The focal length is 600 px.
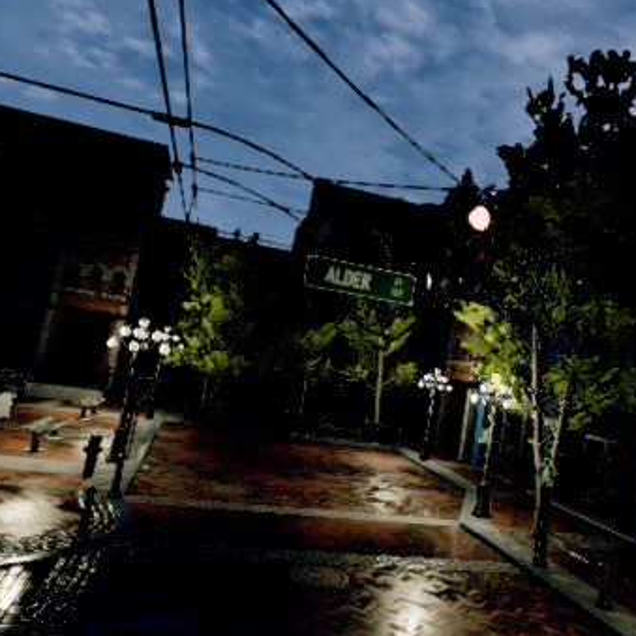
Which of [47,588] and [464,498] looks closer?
[47,588]

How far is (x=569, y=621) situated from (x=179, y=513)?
7715 mm

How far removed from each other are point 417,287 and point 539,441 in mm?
23135

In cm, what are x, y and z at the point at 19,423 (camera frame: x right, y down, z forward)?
(-903, 320, 2056)

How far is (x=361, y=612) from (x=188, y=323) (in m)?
19.1

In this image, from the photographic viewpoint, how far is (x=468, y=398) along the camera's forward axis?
26076 mm

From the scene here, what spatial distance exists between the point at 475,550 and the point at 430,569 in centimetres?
201

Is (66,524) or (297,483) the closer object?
(66,524)

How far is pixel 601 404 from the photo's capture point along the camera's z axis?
1292 cm

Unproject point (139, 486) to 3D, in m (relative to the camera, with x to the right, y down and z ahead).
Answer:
(-3.92, 3.83, 14.77)

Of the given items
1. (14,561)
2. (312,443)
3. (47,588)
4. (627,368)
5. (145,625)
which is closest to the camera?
(145,625)

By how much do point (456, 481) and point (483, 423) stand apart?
4358 millimetres

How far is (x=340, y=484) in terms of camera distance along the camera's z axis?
17809mm

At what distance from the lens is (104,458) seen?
1668cm

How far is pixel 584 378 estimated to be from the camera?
37.5 feet

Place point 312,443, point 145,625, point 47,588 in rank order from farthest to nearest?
point 312,443
point 47,588
point 145,625

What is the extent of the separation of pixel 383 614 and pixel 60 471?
347 inches

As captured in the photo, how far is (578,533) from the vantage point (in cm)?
1469

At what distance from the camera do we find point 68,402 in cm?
2718

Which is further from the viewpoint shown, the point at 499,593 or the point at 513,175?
the point at 513,175

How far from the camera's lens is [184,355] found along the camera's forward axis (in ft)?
84.2

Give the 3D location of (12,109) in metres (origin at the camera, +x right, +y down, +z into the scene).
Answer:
(-13.68, -9.66, 29.69)

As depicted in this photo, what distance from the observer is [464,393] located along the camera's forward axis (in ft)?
89.8
